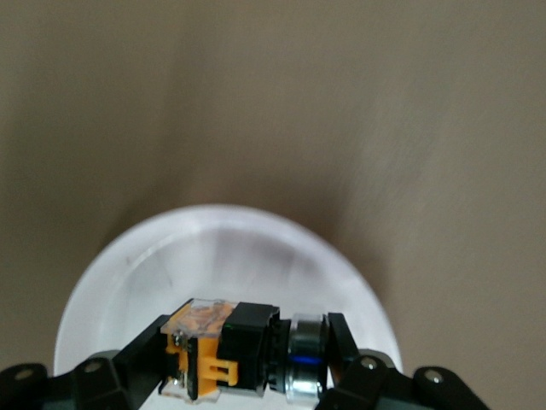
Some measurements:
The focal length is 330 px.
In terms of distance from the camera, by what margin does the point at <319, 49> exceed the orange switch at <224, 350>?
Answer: 5.9 cm
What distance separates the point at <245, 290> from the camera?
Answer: 18.3 cm
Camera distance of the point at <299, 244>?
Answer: 17.3 cm
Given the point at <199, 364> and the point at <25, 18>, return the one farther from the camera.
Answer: the point at <25, 18>
